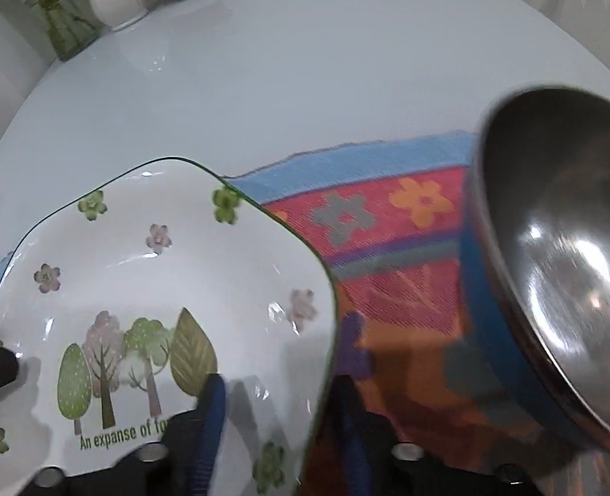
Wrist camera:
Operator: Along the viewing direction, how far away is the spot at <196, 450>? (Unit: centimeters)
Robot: 7.3 centimeters from the camera.
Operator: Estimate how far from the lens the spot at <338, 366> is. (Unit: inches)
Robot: Around 5.0 inches.
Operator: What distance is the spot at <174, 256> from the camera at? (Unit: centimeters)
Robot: That's 15.7 centimeters.
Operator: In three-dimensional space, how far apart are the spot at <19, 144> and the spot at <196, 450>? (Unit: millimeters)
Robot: Somewhere around 480 millimeters.
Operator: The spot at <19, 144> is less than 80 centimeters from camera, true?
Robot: Yes
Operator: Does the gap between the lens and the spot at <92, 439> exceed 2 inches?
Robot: Yes
